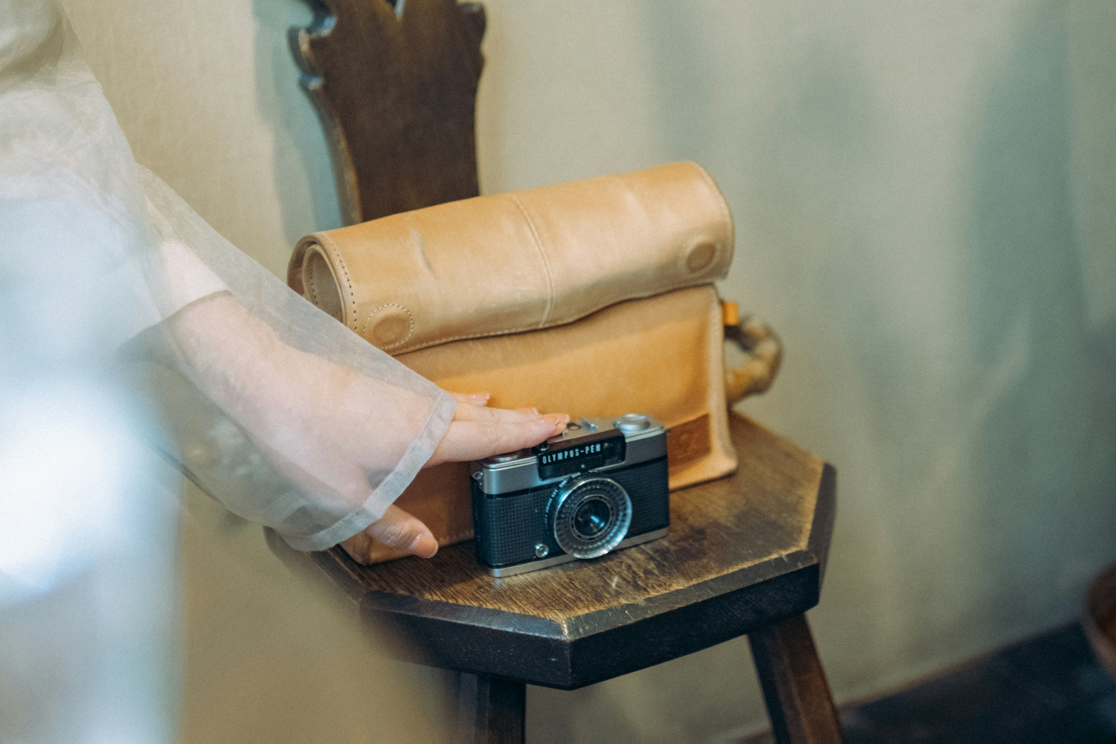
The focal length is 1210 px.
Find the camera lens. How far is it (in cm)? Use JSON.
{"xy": [589, 516], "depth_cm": 63.9}
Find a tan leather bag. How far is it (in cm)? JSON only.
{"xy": [552, 310], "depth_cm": 65.7}
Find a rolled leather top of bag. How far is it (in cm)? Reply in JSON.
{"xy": [518, 257], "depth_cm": 64.7}
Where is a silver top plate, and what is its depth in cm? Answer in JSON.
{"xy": [579, 427], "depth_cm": 64.3}
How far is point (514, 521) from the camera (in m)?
0.620
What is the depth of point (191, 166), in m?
0.729
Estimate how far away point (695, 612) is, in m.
0.603
